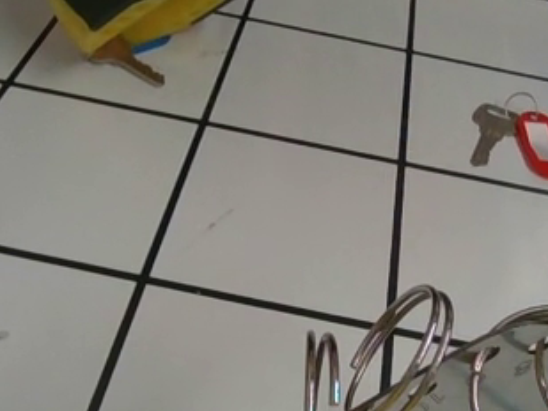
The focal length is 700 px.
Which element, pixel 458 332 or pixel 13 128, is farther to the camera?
pixel 13 128

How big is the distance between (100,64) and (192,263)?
0.141 m

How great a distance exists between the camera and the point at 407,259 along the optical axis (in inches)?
11.95

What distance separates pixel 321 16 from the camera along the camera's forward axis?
0.430 metres

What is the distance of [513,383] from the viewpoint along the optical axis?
0.117 m

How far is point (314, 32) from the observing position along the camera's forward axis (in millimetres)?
417

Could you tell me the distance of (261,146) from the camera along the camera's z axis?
1.126 ft

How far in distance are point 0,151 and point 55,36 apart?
9.3 cm

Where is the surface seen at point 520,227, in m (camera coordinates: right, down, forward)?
(0.115, 0.010, 0.324)

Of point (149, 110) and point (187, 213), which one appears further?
point (149, 110)

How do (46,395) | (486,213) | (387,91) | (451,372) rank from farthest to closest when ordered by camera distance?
(387,91) → (486,213) → (46,395) → (451,372)

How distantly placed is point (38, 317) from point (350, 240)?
132 mm

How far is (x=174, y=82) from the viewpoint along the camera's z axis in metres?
0.370

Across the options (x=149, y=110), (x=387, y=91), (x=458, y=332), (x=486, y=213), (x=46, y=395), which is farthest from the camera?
(x=387, y=91)

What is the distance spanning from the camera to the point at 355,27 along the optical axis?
1.400 ft

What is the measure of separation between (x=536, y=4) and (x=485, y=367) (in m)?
0.418

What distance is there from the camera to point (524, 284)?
0.988ft

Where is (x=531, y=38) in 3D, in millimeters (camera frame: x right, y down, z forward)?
(164, -107, 443)

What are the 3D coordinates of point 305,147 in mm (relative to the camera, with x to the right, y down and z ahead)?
(16, -28, 346)

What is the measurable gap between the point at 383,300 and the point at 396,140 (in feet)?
0.337

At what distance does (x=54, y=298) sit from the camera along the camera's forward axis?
0.271 m

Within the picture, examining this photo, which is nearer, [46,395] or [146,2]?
[46,395]
